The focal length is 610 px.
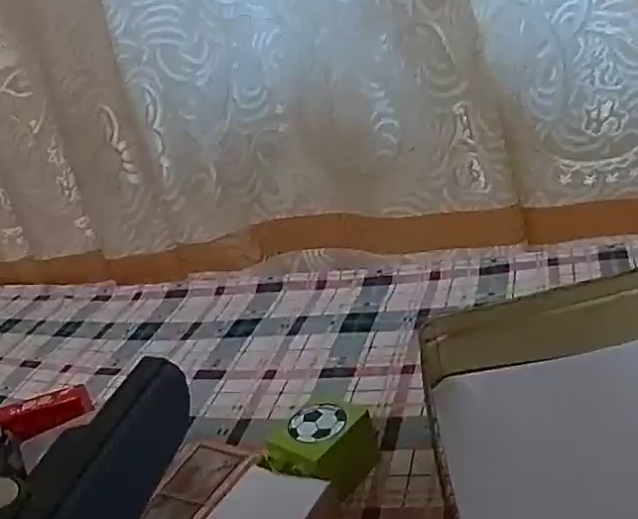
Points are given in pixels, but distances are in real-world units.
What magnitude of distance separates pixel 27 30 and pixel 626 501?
0.538m

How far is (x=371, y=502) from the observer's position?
10.03 inches

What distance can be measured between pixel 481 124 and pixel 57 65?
0.342 metres

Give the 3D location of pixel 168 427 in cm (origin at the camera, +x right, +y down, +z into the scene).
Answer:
(-2.7, 2.9, 10.1)

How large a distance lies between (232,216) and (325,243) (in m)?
0.080

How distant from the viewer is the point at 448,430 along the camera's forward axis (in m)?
0.268

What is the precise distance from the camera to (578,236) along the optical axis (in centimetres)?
41.9

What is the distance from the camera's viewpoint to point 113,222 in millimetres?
520

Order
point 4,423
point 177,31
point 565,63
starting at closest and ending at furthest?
point 4,423 < point 565,63 < point 177,31

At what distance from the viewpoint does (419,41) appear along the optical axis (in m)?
0.375

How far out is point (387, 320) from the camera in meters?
0.393

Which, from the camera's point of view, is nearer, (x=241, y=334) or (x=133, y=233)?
(x=241, y=334)

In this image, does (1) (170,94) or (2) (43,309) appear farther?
(2) (43,309)

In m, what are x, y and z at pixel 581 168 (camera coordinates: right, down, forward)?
(0.184, -0.063, 0.396)

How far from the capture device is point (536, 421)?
0.261m

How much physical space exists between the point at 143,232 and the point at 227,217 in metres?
0.081

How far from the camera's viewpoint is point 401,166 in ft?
1.416

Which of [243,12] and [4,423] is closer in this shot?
[4,423]

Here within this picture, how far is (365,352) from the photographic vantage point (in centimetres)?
36.7

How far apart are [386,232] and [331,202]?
4.9cm

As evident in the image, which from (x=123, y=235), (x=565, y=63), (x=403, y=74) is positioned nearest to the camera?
(x=565, y=63)

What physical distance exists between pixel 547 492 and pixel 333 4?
33.1cm

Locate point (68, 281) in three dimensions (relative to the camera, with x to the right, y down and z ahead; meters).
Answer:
(-0.249, 0.027, 0.570)
